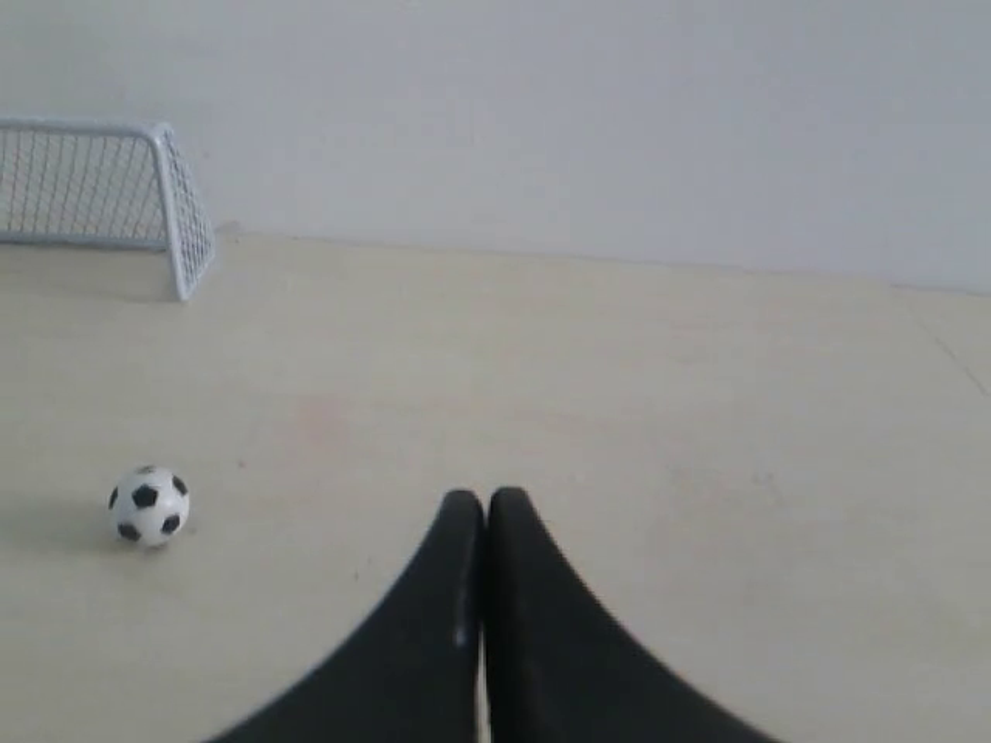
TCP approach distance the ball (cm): 21
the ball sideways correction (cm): left: 16
